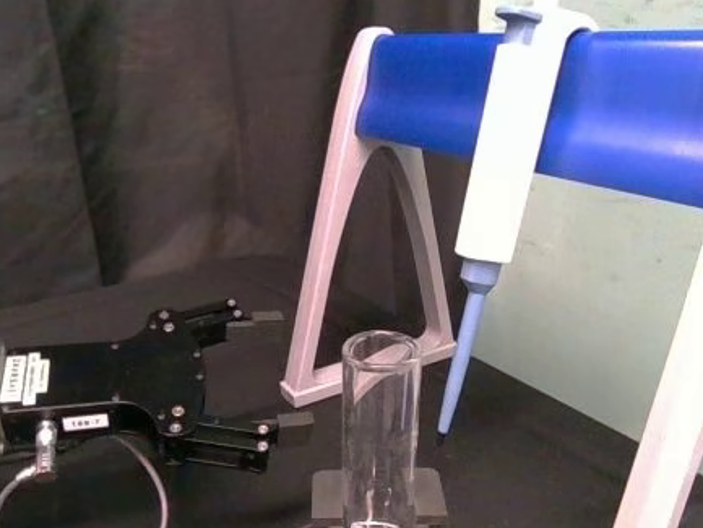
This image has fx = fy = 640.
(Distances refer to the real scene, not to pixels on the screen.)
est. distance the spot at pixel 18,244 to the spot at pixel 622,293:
691 mm
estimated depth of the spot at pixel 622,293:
776 mm
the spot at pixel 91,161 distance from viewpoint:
688 mm
